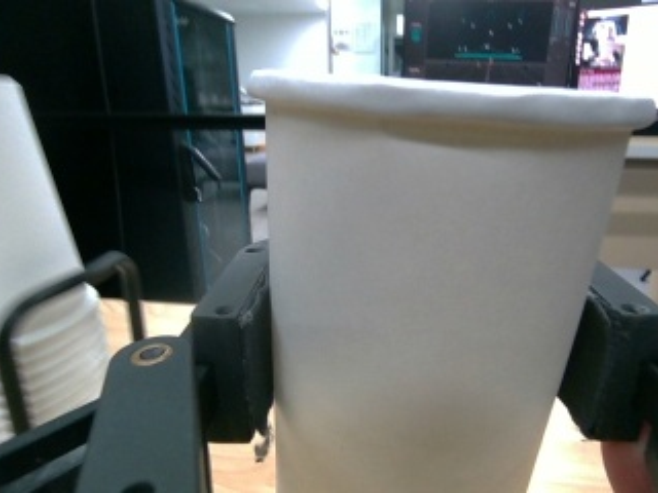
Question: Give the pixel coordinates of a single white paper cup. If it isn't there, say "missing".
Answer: [430, 288]

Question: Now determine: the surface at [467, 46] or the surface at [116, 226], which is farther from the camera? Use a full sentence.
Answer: Of the surface at [467, 46] and the surface at [116, 226], the camera is farther from the surface at [467, 46].

